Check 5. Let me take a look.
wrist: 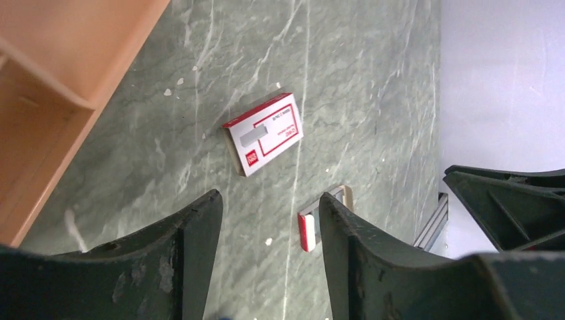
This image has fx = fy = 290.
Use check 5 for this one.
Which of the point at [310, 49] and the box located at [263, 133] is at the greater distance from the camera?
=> The point at [310, 49]
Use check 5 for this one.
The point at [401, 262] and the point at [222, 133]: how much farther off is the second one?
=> 14 centimeters
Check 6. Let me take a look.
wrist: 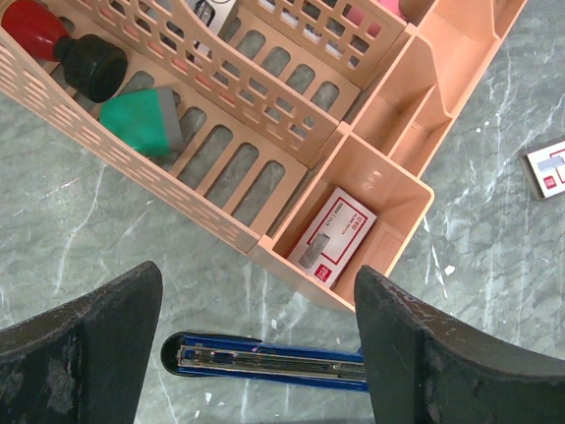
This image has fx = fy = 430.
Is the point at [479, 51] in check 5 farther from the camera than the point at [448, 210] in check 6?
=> Yes
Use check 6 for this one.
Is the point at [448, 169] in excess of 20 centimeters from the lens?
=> Yes
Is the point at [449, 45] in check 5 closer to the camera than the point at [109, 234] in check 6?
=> No
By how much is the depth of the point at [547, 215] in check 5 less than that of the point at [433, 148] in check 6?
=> 7 centimeters
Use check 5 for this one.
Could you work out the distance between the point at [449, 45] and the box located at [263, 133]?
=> 52 centimeters
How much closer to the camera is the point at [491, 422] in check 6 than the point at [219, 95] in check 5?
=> 14 centimeters
